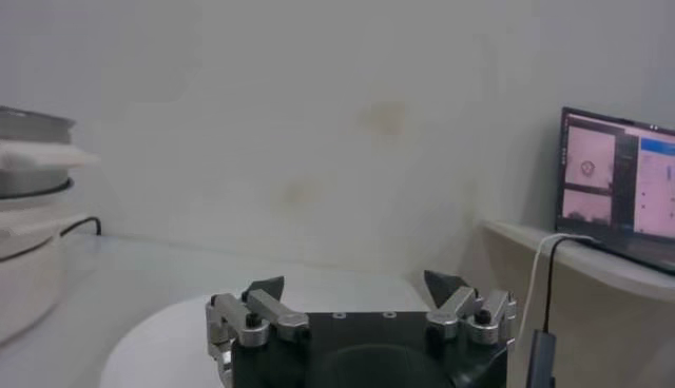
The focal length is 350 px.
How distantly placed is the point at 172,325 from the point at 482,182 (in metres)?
0.626

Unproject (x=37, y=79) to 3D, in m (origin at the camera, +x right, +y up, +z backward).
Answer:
(-0.563, 0.219, -0.643)

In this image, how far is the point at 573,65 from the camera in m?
0.727

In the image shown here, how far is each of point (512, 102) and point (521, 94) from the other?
0.087 feet

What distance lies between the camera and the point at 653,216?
0.718 metres

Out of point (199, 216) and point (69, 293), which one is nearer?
point (69, 293)

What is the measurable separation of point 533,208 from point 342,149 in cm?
43.9

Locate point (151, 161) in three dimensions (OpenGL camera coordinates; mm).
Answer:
(-364, 69, -666)

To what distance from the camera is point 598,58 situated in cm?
73.2

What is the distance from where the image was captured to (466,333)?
0.156 meters

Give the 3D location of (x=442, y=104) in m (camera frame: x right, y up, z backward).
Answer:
(0.205, 0.189, -0.707)

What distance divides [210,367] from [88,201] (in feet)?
1.650

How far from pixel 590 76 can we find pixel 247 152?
2.404 feet

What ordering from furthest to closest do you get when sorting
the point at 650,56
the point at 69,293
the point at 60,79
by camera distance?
the point at 650,56 > the point at 60,79 > the point at 69,293

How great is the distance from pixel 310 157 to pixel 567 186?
1.689 feet

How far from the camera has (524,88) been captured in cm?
72.2

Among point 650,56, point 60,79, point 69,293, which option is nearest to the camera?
point 69,293

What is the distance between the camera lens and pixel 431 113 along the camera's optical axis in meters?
0.707

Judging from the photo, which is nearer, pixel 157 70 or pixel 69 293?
pixel 69 293

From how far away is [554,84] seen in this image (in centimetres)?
72.8

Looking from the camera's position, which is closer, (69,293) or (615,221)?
(69,293)

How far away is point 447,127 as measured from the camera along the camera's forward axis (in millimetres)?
714

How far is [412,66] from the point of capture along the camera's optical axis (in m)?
0.690
